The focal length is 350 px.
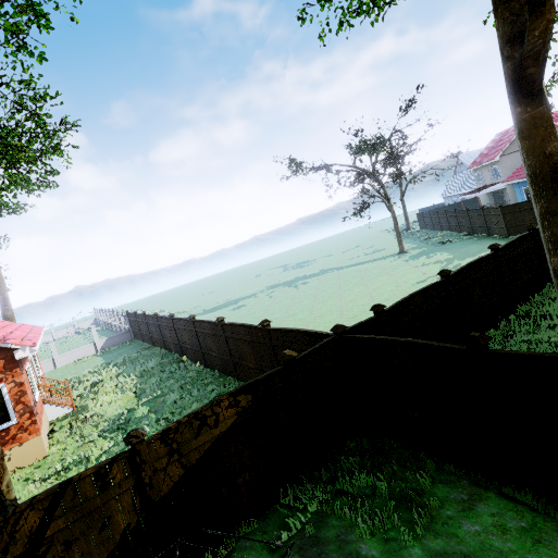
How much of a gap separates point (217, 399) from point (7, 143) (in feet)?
109

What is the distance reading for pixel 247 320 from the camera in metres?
24.3

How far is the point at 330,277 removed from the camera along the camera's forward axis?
106ft

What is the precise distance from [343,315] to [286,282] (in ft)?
64.8

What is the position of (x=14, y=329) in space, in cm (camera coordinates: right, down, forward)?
(-1196, 225, 1498)

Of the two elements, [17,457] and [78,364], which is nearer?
[17,457]

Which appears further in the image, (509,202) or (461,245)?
(509,202)

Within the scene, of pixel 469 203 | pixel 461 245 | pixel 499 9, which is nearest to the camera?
pixel 499 9

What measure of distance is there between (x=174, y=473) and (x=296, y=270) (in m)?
43.8

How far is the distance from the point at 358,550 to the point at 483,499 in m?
2.13

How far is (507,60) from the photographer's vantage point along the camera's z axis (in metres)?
6.05

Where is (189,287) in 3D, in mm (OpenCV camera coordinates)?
(-20638, 1838, 78414)

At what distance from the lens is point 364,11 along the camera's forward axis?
31.0ft

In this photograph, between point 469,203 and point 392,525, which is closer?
point 392,525

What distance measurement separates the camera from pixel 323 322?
18450 millimetres

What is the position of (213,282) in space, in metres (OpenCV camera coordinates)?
(-14.12, 0.54, 73.26)

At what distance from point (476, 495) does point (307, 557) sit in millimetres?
2876

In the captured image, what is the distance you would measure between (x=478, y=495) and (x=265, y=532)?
3556mm

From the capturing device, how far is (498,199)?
46.1 metres

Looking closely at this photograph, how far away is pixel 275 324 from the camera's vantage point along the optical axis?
2086 cm

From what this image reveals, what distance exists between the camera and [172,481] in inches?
231

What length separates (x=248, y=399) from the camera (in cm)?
675

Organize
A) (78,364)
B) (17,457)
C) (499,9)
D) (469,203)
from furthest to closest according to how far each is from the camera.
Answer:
(469,203), (78,364), (17,457), (499,9)
